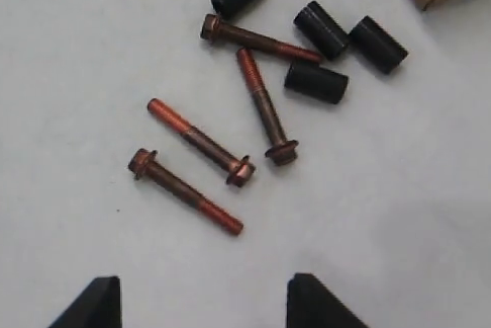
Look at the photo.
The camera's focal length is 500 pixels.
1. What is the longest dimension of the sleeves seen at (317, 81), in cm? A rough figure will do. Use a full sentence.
The estimate for the length of the sleeves seen at (317, 81) is 3 centimeters.
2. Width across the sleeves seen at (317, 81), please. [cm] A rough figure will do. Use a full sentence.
The sleeves seen at (317, 81) has a width of 2 centimeters.
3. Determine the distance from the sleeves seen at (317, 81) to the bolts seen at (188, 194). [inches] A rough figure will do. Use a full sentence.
Between the sleeves seen at (317, 81) and the bolts seen at (188, 194), the distance is 4 inches.
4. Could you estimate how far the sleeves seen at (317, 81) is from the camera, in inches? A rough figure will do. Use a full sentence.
In camera coordinates, the sleeves seen at (317, 81) has a depth of 11 inches.
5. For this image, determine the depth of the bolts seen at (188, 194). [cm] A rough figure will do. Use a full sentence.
Looking through the camera, the bolts seen at (188, 194) is about 28 centimeters away.
